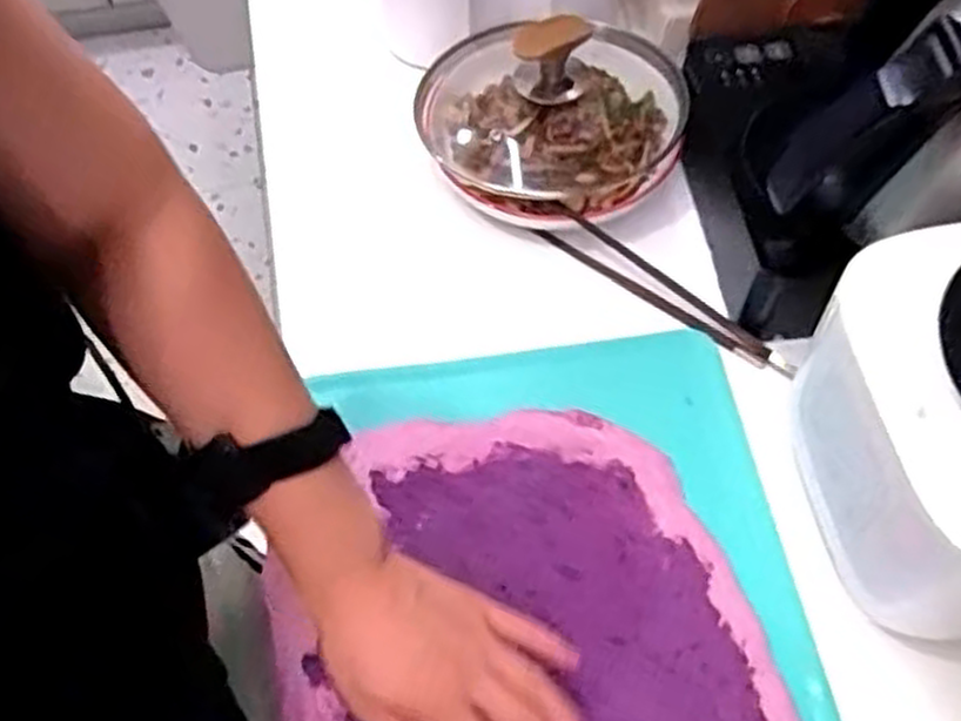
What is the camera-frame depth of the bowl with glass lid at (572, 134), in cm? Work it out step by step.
Opposite edges: (413, 120), (687, 120)
Real size parallel to the image plane ≈ 20.8 cm
Apparent size = 687 - 413 = 274 px
Focal length ≈ 910 px
Depth = focal length * real size / apparent size = 910 * 20.8 / 274 = 69.1 cm
